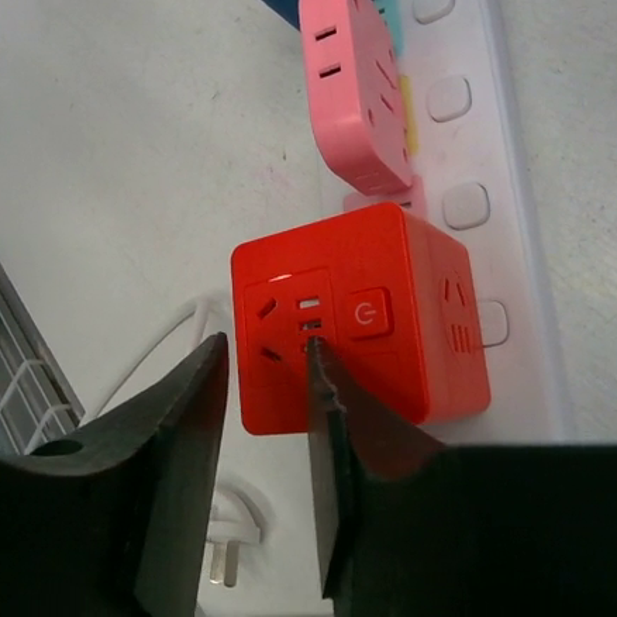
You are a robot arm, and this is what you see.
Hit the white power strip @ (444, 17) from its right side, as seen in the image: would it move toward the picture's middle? Yes.
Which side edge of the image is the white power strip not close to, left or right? Left.
